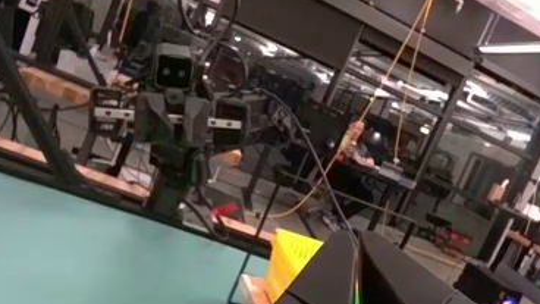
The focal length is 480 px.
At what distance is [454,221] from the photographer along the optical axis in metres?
4.233

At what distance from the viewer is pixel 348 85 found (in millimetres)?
4069

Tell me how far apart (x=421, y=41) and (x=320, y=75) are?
96.0 centimetres

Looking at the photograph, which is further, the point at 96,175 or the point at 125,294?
the point at 96,175

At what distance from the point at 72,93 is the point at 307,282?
5.538 feet

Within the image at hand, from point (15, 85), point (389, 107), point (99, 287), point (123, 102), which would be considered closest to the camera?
point (99, 287)

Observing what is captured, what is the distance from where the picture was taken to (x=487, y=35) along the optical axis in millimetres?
4145

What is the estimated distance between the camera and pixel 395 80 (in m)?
4.100

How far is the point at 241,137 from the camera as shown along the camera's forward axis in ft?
2.007

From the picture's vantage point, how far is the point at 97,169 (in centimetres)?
75.3

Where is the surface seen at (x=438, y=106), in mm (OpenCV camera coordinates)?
(1502, -406, 4155)

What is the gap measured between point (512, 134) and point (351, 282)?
185.47 inches

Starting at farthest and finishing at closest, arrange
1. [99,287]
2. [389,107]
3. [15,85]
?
[389,107] > [15,85] > [99,287]

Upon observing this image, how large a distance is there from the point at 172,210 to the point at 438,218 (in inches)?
153.48

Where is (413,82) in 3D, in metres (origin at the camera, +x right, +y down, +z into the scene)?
(1.260, -0.604, 4.119)

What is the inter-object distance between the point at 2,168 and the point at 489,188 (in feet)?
14.092

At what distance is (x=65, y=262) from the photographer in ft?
1.722

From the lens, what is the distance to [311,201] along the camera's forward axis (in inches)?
159.81

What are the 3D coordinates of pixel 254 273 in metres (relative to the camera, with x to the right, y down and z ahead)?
(-0.021, 0.177, 0.692)

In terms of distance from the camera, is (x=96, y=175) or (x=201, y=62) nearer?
(x=201, y=62)

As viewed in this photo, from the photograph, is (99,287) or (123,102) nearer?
(99,287)

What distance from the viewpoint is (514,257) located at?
3676mm

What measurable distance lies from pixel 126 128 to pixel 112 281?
0.177m
